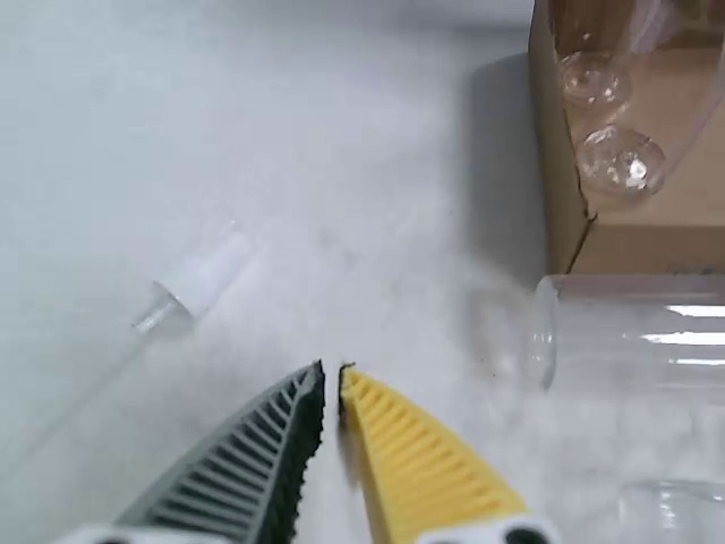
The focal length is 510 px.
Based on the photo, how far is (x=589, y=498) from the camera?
0.172m

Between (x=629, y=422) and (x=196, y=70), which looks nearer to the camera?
(x=629, y=422)

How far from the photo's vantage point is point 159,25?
349mm

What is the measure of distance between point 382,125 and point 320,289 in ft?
0.342

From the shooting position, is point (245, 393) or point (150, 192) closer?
point (245, 393)

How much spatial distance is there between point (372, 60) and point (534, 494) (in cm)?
24.6

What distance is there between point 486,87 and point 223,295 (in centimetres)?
17.9

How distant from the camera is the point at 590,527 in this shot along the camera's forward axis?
168mm

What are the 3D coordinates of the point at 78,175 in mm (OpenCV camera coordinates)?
(-154, -53, 277)

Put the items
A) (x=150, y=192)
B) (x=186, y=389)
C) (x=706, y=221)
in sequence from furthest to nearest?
(x=150, y=192) → (x=186, y=389) → (x=706, y=221)

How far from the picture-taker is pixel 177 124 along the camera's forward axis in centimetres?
29.2

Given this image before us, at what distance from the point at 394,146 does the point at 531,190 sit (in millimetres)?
73

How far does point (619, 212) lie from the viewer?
6.54 inches

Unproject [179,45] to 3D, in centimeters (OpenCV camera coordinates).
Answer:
(-11.9, -14.8, 33.3)

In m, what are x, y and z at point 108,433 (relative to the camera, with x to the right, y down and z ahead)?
(-0.099, 0.062, 0.200)

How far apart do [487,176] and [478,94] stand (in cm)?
5.9

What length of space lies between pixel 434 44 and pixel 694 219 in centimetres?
19.8

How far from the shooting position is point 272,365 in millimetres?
207

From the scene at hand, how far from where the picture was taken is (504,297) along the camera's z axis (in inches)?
8.38

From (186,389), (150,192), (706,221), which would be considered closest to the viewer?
(706,221)

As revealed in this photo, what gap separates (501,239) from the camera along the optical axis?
0.747 ft

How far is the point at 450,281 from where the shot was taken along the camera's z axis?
21.9 cm

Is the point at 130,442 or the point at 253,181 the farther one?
the point at 253,181
